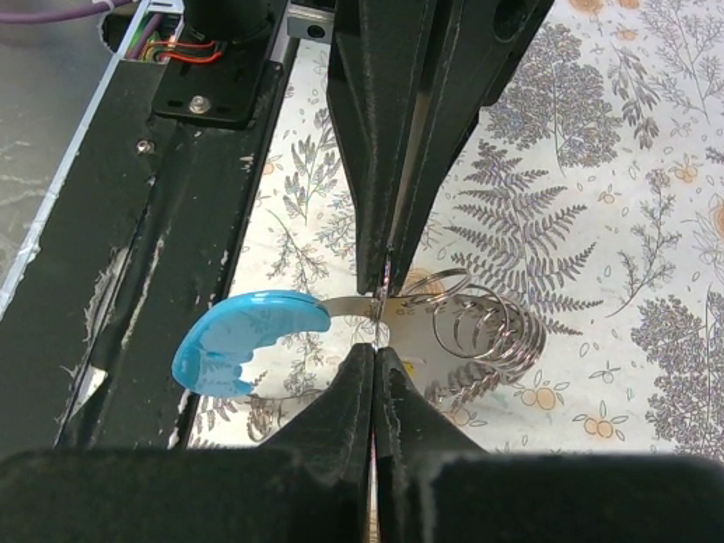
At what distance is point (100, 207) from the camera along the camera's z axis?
360 mm

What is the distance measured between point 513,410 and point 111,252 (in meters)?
0.26

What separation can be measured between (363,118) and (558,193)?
25.7 centimetres

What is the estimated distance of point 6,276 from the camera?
33.6 centimetres

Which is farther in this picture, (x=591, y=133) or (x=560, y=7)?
(x=560, y=7)

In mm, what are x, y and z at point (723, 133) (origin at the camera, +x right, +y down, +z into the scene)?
(273, -104, 407)

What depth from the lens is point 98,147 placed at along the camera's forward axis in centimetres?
38.3

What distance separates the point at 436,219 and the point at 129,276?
197 millimetres

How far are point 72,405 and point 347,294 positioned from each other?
166mm

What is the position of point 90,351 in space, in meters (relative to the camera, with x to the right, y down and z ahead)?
(-0.156, 0.046, 0.316)

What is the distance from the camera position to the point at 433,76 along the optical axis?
0.452ft

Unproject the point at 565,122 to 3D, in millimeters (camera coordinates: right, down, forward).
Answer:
(152, -111, 408)

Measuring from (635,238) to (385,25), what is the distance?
0.965 ft

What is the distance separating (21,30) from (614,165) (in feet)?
1.51

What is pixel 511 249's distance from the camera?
1.167 ft

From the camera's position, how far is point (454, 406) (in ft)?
1.00

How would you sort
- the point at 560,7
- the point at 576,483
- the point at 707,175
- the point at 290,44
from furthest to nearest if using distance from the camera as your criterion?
the point at 560,7 > the point at 290,44 > the point at 707,175 > the point at 576,483

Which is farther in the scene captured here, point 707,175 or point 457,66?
point 707,175

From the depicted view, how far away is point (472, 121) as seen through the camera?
0.14 meters

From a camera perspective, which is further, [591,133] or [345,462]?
[591,133]

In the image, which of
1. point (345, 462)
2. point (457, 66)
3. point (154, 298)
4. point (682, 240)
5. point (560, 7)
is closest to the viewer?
point (345, 462)

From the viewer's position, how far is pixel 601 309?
1.105ft

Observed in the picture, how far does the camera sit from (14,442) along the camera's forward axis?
0.951 ft
